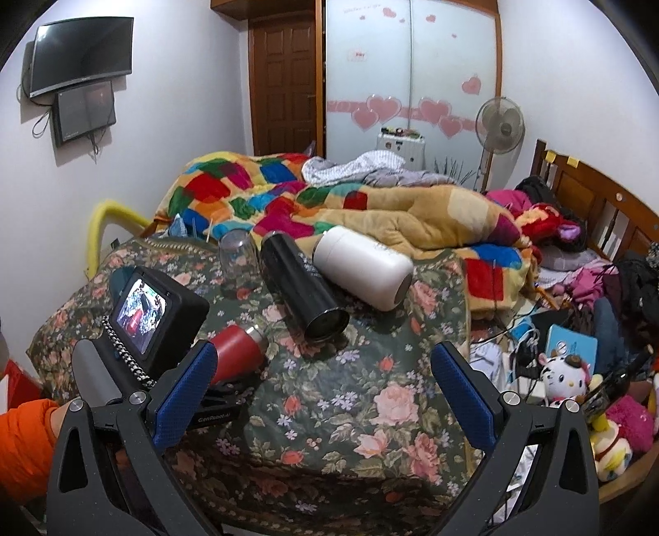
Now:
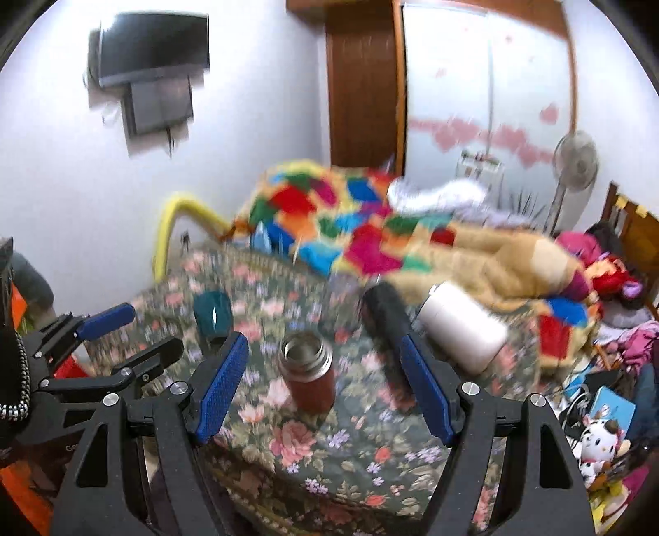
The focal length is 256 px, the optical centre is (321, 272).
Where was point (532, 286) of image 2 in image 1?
[454, 234]
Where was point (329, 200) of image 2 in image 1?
[243, 181]
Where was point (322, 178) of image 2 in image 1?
[236, 161]
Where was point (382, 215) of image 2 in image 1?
[295, 188]
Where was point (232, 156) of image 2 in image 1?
[155, 157]
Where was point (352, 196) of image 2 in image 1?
[266, 176]
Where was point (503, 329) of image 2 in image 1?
[405, 258]
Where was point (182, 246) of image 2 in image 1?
[112, 250]
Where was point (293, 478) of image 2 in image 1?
[205, 439]
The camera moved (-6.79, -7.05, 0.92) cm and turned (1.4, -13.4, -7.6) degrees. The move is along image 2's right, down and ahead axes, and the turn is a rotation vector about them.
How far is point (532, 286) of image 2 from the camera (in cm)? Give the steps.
Match in image 1: (454, 234)
Lens distortion: too large to triangulate
Estimated depth ≈ 51.7 cm
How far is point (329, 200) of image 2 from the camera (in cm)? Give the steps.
Match in image 1: (243, 181)
Lens distortion: too large to triangulate
Estimated depth ≈ 97.3 cm
